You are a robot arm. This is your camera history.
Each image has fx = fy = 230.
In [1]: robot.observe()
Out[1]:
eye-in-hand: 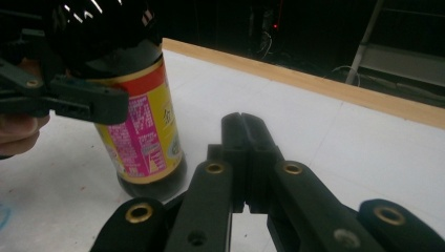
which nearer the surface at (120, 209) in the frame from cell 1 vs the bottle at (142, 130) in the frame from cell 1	surface at (120, 209) in the frame from cell 1
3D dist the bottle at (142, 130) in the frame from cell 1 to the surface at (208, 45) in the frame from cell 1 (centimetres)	139.5
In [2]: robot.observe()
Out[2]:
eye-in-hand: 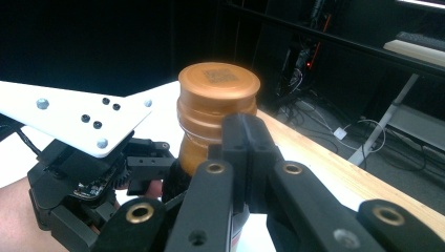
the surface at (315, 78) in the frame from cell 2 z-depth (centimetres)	196.0
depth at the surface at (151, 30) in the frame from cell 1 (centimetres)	13.6
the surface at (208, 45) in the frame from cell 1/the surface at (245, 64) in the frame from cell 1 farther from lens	surface at (208, 45) in the frame from cell 1
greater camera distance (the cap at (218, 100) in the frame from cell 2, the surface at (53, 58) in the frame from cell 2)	surface at (53, 58) in the frame from cell 2
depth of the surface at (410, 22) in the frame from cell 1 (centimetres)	122.5
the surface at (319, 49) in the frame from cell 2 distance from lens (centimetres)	183.4
